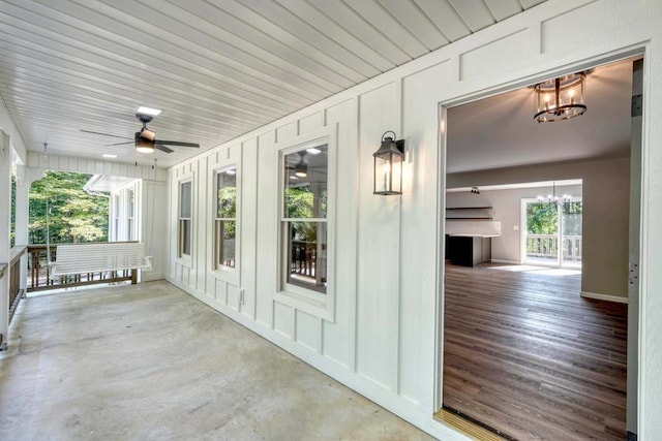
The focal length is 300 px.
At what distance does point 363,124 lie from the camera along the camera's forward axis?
2574 mm

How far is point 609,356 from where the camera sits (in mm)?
3100

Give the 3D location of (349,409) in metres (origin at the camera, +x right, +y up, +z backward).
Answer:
(0.14, -1.47, -2.34)

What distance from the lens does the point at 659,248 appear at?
1337 millimetres

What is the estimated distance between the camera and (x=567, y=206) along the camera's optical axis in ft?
29.5

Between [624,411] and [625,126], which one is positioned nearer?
[624,411]

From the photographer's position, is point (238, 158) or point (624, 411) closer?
point (624, 411)

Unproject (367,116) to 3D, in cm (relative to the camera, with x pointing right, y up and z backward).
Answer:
(31, 89, -254)

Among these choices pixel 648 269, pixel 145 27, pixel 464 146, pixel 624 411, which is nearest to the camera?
pixel 648 269

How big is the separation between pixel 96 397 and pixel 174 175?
490 centimetres

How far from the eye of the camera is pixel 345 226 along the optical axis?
107 inches

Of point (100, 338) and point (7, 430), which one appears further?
point (100, 338)

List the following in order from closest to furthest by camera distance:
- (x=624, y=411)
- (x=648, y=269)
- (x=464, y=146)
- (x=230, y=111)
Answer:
(x=648, y=269) < (x=624, y=411) < (x=230, y=111) < (x=464, y=146)

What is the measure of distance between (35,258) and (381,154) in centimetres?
705

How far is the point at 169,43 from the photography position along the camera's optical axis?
2.02 metres

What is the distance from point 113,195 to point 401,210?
12.3 meters

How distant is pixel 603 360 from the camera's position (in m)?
3.01

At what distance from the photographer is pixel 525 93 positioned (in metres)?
2.86

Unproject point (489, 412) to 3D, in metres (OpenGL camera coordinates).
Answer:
(1.17, -1.42, -2.21)

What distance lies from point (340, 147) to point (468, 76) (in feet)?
3.87

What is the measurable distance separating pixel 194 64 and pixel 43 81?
142 cm

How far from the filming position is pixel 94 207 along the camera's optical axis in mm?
12383

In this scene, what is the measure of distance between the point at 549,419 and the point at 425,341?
1066 millimetres
